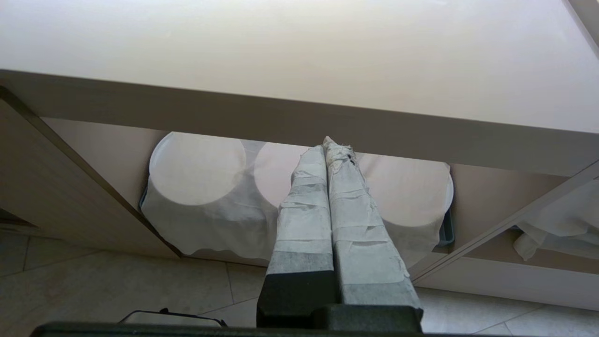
lens-to-open cabinet shelf at [468, 187] distance (inches) = 27.5
the surface at [125, 285] camera range (inches) = 42.3
the surface at [199, 159] to the open cabinet shelf at [468, 187] straight line (inches) = 26.4
distance between the surface at [410, 133] and the surface at [482, 177] (inches) = 15.2
the surface at [186, 165] depth value (inches) = 30.7
depth to the surface at [574, 196] (inches) = 21.9
depth reading for the surface at [553, 93] (inches) = 14.2
